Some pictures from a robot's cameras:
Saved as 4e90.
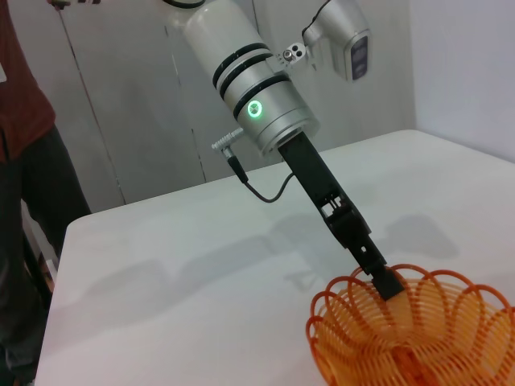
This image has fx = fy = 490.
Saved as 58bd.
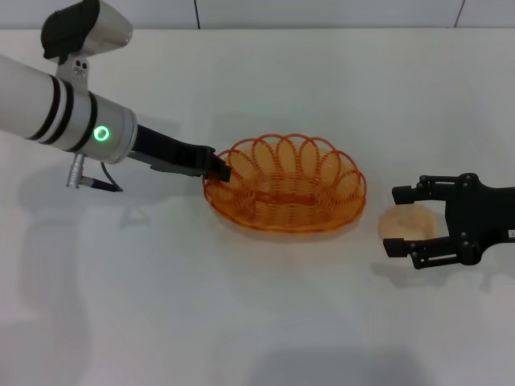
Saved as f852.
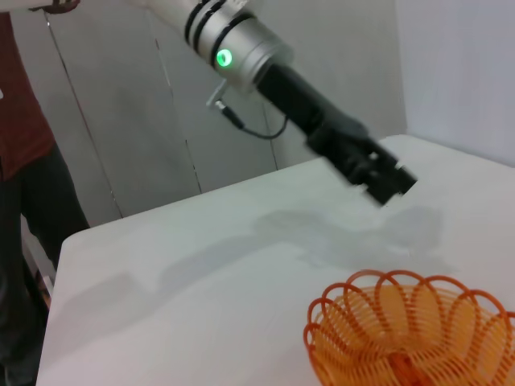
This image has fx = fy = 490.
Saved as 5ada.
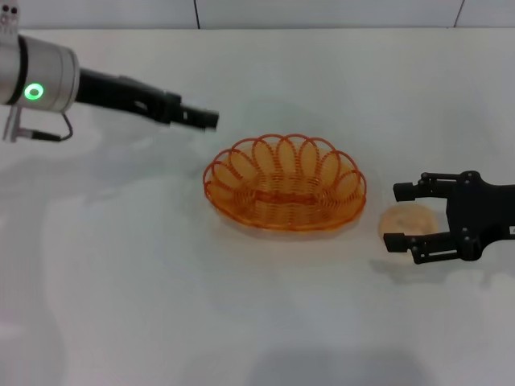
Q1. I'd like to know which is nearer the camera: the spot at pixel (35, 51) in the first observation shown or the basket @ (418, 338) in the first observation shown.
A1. The basket @ (418, 338) in the first observation shown

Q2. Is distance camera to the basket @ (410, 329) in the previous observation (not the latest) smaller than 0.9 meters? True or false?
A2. True

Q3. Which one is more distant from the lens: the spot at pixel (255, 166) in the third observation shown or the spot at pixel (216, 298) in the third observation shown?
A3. The spot at pixel (255, 166) in the third observation shown

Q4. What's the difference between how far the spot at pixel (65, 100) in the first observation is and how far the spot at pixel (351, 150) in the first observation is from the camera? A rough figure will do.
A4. 1.3 meters

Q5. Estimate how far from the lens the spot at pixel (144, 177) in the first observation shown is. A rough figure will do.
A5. 2.2 meters

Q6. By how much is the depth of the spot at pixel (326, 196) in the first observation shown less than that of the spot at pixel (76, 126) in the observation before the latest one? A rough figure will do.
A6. 1.8 meters

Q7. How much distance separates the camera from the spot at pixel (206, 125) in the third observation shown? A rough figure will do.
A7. 2.1 meters

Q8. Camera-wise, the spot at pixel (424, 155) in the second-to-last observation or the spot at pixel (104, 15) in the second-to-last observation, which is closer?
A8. The spot at pixel (424, 155) in the second-to-last observation

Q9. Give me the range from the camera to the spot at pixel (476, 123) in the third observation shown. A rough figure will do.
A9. 0.7 meters

